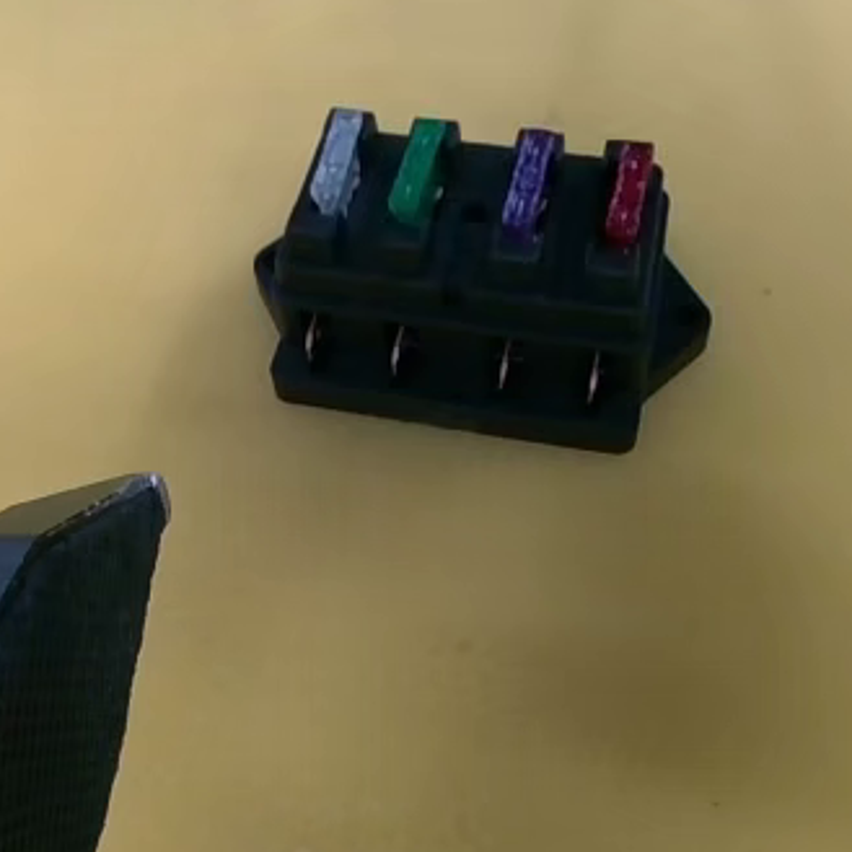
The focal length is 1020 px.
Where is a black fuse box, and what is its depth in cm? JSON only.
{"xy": [490, 288], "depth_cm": 15.4}
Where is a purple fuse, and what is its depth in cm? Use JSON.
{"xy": [537, 146], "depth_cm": 15.6}
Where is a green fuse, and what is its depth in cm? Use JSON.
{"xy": [415, 190], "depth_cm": 15.6}
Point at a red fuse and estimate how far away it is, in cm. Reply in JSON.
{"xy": [622, 221], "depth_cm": 14.9}
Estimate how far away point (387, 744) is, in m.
0.144
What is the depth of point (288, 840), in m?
0.136
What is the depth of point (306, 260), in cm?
15.9
